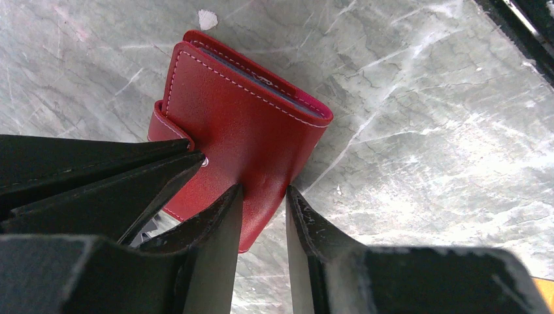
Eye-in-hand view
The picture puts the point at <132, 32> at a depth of 14 cm.
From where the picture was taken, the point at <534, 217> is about 12 cm away.
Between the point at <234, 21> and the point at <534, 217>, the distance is 15 cm.
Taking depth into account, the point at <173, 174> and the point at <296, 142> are 5 cm apart.
